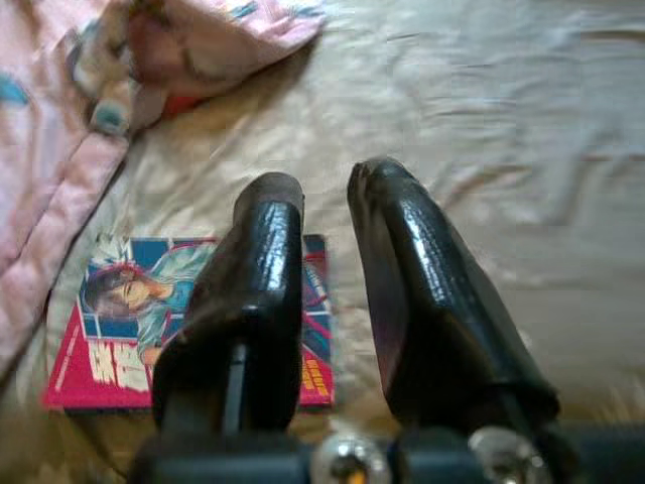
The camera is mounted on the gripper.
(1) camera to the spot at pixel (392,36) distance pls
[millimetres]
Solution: Its depth is about 656 millimetres.
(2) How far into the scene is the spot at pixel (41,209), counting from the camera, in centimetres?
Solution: Its depth is about 36.9 centimetres.
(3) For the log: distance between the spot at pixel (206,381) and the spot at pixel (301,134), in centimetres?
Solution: I get 45.1 centimetres.
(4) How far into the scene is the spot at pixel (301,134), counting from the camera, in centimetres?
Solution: Estimated at 49.5 centimetres.
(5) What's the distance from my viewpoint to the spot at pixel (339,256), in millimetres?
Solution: Looks like 382 millimetres.
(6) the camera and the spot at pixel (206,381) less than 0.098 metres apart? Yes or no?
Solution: yes
